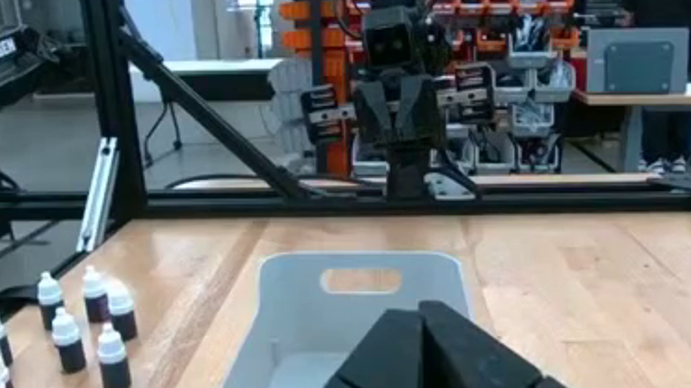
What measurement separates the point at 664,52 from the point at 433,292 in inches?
78.44

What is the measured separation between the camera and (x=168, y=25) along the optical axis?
452.7cm

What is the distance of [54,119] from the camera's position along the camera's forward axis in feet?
13.10

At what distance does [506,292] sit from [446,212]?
0.740ft

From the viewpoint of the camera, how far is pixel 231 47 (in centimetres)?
451.1

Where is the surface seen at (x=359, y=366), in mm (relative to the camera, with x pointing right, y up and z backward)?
(2, -22, -78)

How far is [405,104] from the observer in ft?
1.80

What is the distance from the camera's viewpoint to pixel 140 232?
73.5 cm

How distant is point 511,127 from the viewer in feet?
7.01

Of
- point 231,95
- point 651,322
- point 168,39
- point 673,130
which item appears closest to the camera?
point 651,322

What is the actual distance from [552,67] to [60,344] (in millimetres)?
1970

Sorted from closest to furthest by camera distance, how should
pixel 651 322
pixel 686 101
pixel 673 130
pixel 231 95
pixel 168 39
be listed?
1. pixel 651 322
2. pixel 686 101
3. pixel 673 130
4. pixel 231 95
5. pixel 168 39

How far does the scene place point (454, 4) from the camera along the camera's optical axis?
6.589 ft

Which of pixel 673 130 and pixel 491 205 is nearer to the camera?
pixel 491 205

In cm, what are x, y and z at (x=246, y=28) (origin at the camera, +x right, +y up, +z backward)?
(-71.4, 119.5, -447.4)

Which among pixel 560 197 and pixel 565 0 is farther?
pixel 565 0

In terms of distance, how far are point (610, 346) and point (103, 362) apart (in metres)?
0.37

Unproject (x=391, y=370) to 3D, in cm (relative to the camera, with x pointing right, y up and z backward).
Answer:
(0.6, -2.2, -7.6)

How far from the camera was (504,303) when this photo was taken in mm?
524

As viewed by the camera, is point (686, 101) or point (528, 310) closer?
point (528, 310)

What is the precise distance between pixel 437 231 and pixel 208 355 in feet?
1.10

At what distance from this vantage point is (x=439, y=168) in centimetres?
76.7

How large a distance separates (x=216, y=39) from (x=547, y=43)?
3016mm
